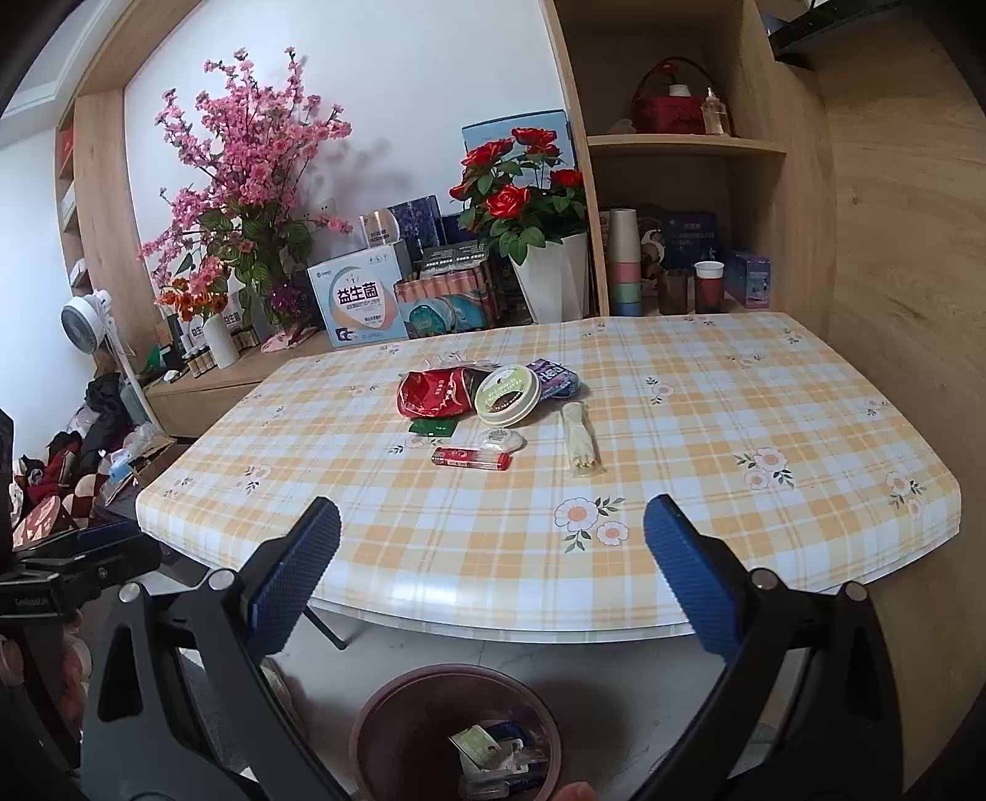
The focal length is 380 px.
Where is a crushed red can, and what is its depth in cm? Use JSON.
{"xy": [432, 393], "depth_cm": 49.9}
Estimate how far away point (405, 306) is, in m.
0.814
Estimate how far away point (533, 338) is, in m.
0.689
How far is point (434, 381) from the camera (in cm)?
51.3
